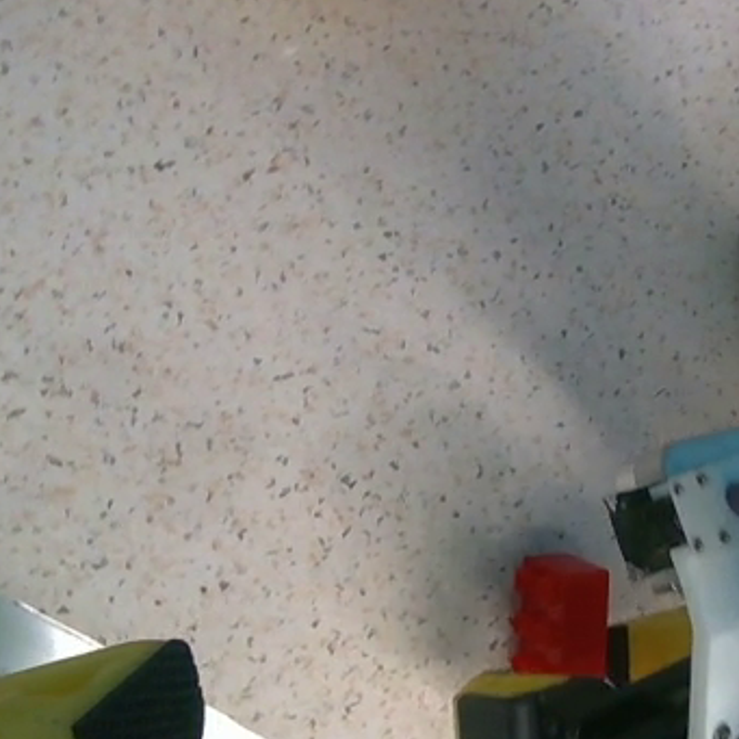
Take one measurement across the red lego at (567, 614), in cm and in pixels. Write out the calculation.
Real size ≈ 3.3 cm
Edge pixels: (519, 612), (608, 616)
Size in pixels = sqrt((608 - 519)^2 + (616 - 612)^2) = 89 px
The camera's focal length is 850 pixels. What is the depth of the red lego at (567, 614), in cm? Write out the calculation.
Depth = focal length * real size / size in pixels = 850 * 3.3 / 89 = 31.5 cm
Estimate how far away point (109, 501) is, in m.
0.263
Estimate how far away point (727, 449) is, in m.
0.225
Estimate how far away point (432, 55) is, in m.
0.307
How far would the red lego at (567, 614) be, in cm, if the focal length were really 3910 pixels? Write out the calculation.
Depth = focal length * real size / size in pixels = 3910 * 3.3 / 89 = 145.0 cm
